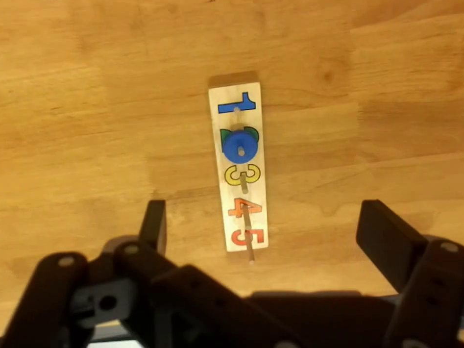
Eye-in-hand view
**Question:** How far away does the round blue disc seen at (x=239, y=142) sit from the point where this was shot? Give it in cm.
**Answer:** 39.2 cm.

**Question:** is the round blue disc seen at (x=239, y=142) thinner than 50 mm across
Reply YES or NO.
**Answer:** YES.

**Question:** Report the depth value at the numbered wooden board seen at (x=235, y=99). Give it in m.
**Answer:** 0.379 m.

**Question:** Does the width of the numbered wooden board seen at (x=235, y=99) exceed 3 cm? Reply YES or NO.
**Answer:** YES.

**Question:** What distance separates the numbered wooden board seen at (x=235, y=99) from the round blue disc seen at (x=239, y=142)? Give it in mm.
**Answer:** 47 mm.

